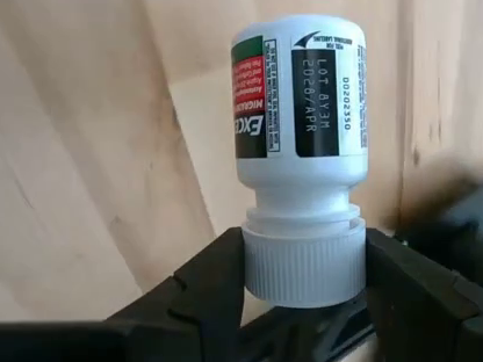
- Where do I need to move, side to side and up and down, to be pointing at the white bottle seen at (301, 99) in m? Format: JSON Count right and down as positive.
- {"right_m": -0.004, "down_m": -0.042}
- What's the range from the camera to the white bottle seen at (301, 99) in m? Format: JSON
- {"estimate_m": 0.084}
